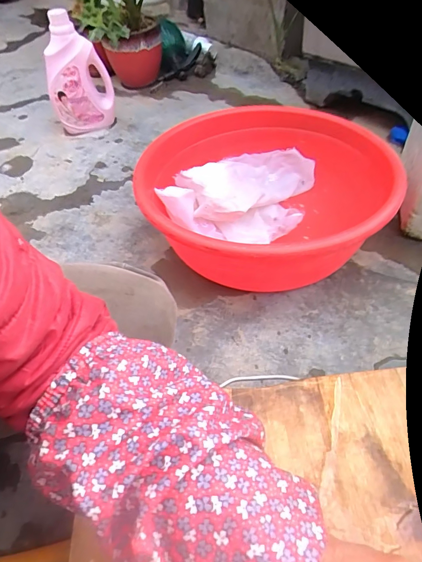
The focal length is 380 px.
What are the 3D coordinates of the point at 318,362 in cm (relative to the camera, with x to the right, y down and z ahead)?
(16.8, 12.8, 59.0)

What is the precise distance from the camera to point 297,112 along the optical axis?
2.521 feet

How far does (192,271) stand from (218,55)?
96.9 cm

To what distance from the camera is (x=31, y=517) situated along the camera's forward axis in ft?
1.58

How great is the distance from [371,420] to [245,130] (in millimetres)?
642

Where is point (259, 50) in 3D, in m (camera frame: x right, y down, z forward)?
(0.148, -0.709, 1.155)

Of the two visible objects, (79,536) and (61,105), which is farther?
(61,105)

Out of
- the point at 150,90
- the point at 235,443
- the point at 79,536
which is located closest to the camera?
the point at 235,443

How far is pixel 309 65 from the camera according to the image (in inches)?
41.80

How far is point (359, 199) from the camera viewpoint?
677 mm

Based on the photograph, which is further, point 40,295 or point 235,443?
point 235,443

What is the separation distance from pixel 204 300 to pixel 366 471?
38.5 cm

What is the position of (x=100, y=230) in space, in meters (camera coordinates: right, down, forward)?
(-0.249, -0.115, 0.847)

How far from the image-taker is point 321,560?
214mm

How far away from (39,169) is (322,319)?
0.87 m

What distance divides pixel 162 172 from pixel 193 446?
62.8 cm

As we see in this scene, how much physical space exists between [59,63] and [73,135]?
194mm

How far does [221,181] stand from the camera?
74.4 centimetres

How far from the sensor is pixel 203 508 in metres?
0.22

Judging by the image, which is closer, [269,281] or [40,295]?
[40,295]

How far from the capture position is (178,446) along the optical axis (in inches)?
8.93

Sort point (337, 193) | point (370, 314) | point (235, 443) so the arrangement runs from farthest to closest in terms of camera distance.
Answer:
1. point (337, 193)
2. point (370, 314)
3. point (235, 443)

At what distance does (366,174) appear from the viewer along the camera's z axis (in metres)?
0.68
